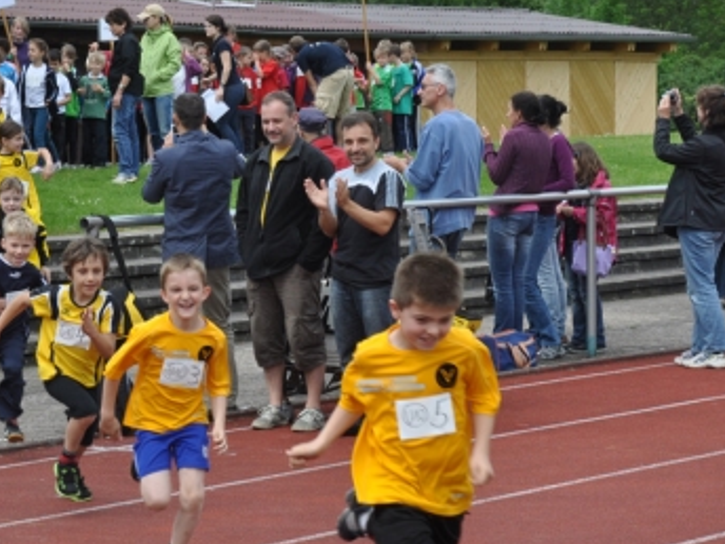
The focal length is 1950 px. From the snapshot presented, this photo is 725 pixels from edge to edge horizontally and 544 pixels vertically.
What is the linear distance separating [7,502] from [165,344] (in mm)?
2258

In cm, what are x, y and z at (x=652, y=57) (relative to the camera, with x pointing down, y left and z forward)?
(-518, -700, 4782)

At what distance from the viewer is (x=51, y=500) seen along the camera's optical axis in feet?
34.3

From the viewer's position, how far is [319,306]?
41.8 feet

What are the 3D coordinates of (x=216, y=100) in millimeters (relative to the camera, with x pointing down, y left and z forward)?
(-2015, 1716, 22812)

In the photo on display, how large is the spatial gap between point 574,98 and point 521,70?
2.17 m

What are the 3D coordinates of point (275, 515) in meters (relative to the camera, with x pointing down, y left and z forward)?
(1.23, 0.44, 9.85)

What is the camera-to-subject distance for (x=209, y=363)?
8682mm

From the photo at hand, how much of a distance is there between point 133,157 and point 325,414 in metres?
10.1

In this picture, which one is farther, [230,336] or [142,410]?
[230,336]

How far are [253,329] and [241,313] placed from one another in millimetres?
5040

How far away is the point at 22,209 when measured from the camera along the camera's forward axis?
42.4 ft

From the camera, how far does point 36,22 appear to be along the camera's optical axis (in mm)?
32214

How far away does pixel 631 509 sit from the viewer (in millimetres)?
9780

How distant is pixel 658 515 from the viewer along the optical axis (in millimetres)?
9599

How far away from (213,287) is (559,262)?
396 centimetres

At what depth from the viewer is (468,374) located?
641 cm

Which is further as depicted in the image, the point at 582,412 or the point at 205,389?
the point at 582,412

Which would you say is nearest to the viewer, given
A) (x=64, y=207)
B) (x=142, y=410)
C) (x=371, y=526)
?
(x=371, y=526)

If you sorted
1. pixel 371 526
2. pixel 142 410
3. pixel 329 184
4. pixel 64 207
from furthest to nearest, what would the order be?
1. pixel 64 207
2. pixel 329 184
3. pixel 142 410
4. pixel 371 526

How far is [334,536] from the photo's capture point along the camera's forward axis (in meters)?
9.22

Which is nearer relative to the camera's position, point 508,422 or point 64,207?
point 508,422

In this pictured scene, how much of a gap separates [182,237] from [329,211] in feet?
4.06
